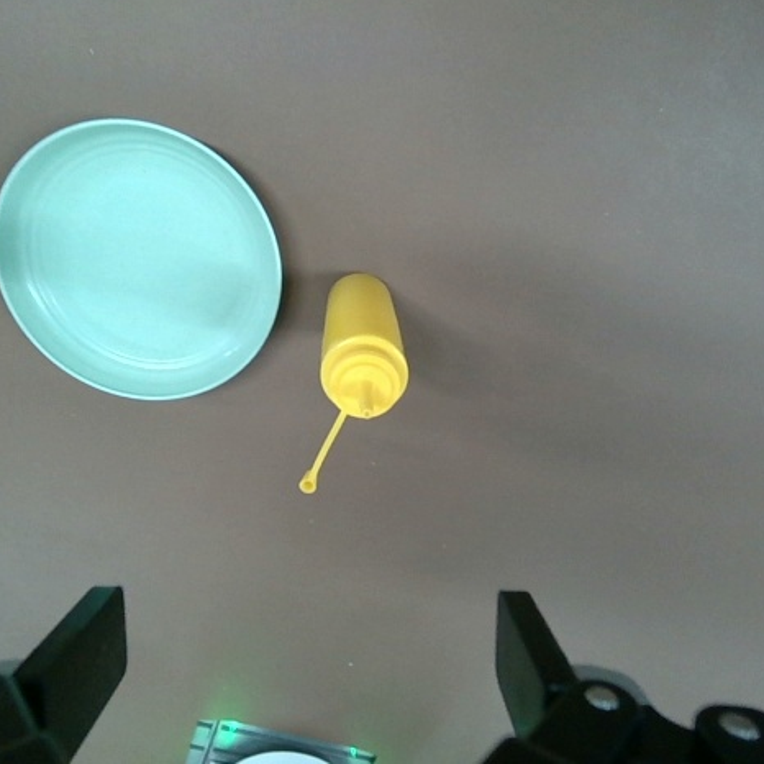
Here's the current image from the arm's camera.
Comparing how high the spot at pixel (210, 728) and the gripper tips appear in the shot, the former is lower.
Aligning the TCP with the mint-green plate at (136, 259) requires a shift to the left.
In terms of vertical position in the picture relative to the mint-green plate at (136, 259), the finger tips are further down.
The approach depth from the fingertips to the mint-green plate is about 309 mm.
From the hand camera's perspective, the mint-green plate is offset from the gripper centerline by 107 mm up.
